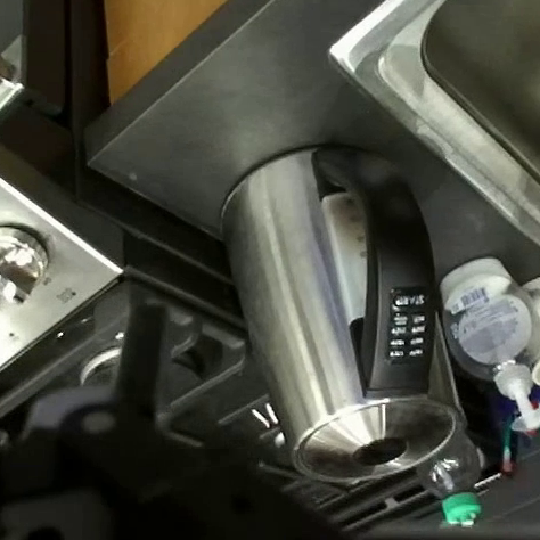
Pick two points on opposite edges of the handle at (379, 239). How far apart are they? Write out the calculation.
Physical size ~ 16.8 cm
Edges: (359, 150), (413, 389)
Apparent size = sqrt((413 - 359)**2 + (389 - 150)**2) = 245 px
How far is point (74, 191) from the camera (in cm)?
59.9
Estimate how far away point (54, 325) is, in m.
0.652
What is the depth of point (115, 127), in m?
0.606
